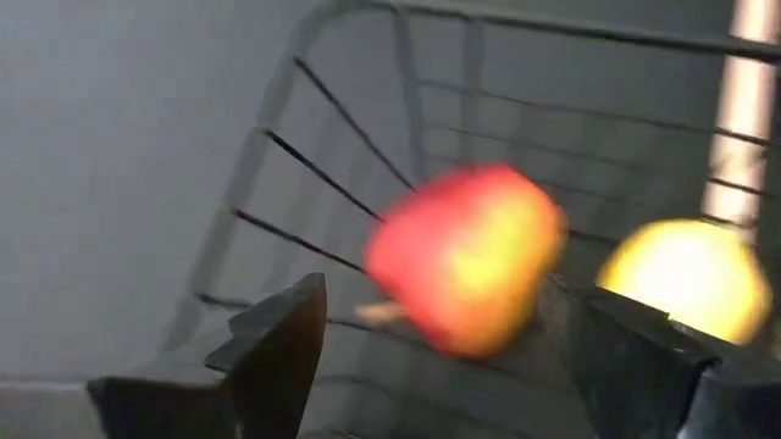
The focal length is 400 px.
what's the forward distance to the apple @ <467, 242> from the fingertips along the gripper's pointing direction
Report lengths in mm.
46
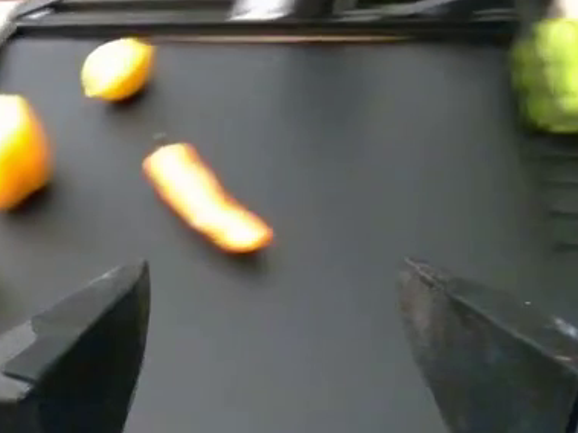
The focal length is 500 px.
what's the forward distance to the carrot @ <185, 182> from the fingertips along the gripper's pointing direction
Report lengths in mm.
256
